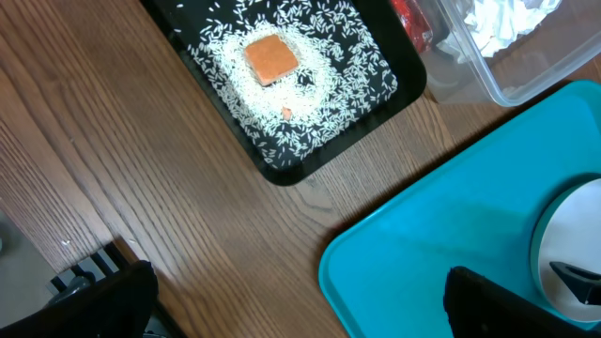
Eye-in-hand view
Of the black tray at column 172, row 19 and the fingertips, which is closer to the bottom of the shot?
the fingertips
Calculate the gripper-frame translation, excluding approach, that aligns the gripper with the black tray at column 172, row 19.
left: 4.8 in, up: 2.9 in
